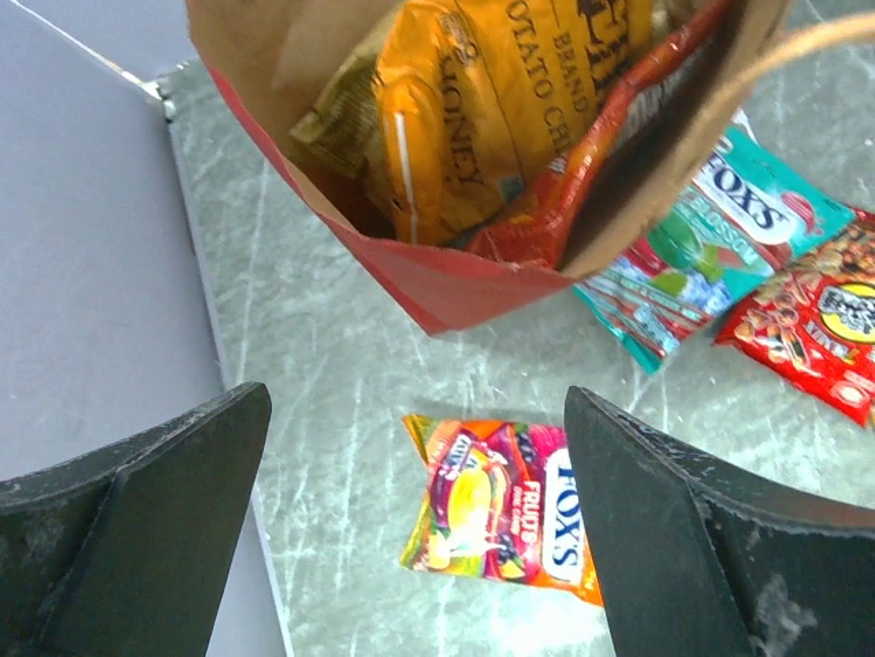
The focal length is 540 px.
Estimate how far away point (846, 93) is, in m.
0.403
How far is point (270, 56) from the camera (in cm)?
33.0
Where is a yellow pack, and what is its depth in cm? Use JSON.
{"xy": [490, 88], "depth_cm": 35.1}
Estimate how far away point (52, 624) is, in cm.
7.0
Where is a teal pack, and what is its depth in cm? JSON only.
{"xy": [745, 218], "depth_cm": 38.1}
